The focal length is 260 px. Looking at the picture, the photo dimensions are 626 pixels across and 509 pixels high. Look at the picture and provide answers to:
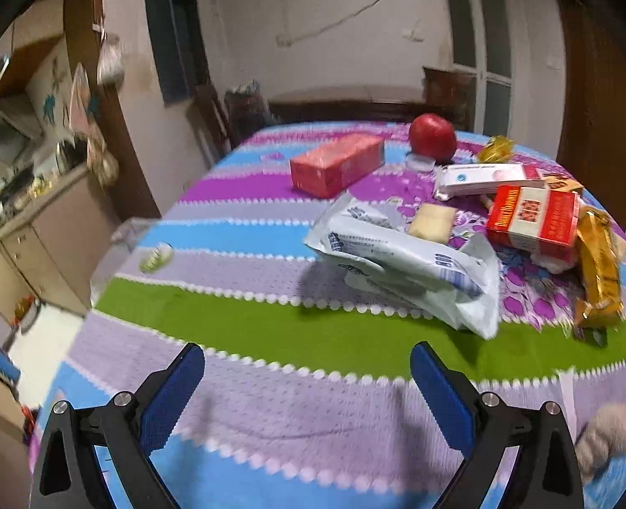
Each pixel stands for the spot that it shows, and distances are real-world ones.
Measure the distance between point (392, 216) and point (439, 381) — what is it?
0.180m

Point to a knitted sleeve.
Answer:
[614,434]

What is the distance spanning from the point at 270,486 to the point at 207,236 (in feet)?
0.726

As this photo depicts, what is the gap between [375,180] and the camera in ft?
0.976

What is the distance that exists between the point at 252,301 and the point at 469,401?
14.8 centimetres

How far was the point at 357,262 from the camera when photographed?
0.152 m

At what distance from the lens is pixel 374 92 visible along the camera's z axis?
111.8 centimetres

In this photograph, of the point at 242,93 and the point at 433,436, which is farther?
the point at 242,93

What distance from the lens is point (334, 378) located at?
128 millimetres

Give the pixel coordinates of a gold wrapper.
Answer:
[599, 270]

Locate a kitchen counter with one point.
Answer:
(35, 220)

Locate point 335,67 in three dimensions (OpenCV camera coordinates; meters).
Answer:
(0.184, -1.467, 1.625)

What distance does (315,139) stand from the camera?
45.5cm

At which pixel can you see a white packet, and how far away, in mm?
(484, 179), 229 mm

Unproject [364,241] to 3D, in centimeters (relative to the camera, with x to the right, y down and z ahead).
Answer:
(3.1, -0.8, 15.7)

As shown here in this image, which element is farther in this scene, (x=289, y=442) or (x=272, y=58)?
(x=272, y=58)

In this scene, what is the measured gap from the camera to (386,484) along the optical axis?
0.264ft

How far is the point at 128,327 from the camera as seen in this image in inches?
6.42

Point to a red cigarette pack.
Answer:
(534, 220)

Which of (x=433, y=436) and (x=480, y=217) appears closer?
(x=433, y=436)

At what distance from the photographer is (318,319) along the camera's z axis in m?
0.159

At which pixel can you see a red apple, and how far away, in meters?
[432, 137], 0.306 meters

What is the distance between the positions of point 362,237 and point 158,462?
7.29 inches
